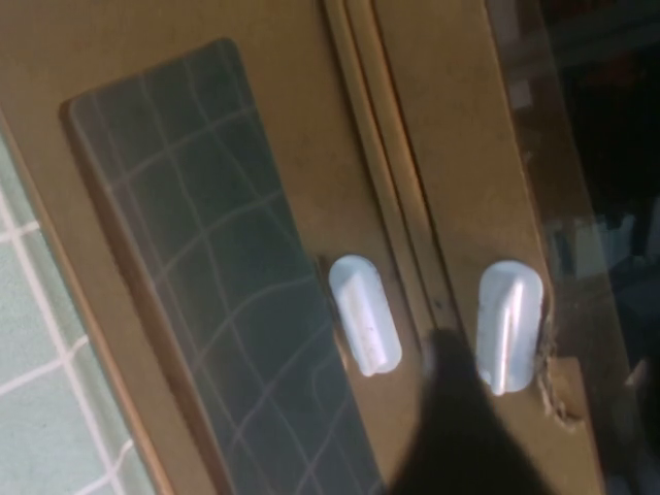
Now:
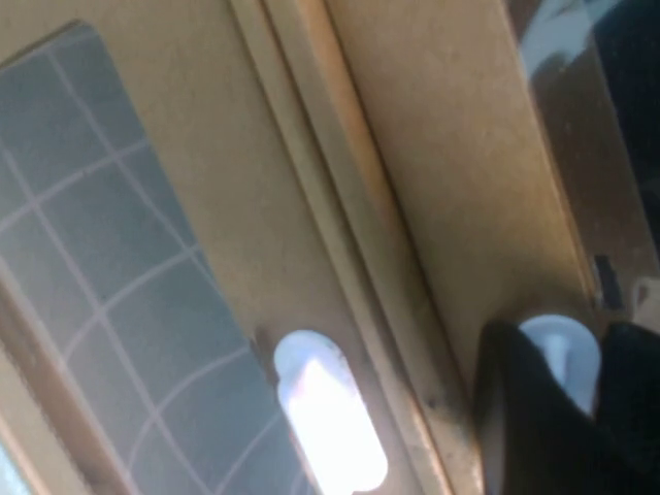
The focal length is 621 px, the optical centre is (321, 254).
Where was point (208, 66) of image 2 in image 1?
[306, 88]
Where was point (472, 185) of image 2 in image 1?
[463, 168]
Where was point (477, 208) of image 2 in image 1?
[466, 183]
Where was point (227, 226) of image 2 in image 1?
[306, 189]
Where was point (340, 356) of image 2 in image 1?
[376, 272]
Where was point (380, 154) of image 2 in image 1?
[408, 147]
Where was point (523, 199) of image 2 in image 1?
[493, 178]
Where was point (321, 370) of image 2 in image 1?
[362, 281]
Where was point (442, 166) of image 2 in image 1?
[446, 156]
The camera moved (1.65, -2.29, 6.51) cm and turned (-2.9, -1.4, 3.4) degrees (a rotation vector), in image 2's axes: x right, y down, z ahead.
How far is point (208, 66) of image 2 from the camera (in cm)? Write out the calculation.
Same point in image 1: (306, 88)
Lens distortion: small
Without the rotation = (306, 88) rotated by (2.9, 1.4, -3.4) degrees = (310, 55)
Shift in x = 310 - 208 = 102 px
Pixels from centre = 310 - 321 = -11 px
Depth = (focal length * move right - pixels from centre * move ahead) / shift = (621 * 1.65 - (-11) * 6.51) / 102 = (1024.65 - (-71.61)) / 102 = 1096.26 / 102 = 10.7 cm
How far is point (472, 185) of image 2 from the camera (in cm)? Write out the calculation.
Same point in image 1: (463, 168)
Lens distortion: small
Without the rotation = (463, 168) rotated by (2.9, 1.4, -3.4) degrees = (474, 126)
Shift in y = 126 - 185 = -59 px
Pixels from centre = 126 - 254 = -128 px
Depth = (focal length * move down - pixels from centre * move ahead) / shift = (621 * (-2.29) - (-128) * 6.51) / (-59) = (-1422.09 - (-833.28)) / (-59) = -588.81 / (-59) = 10.0 cm
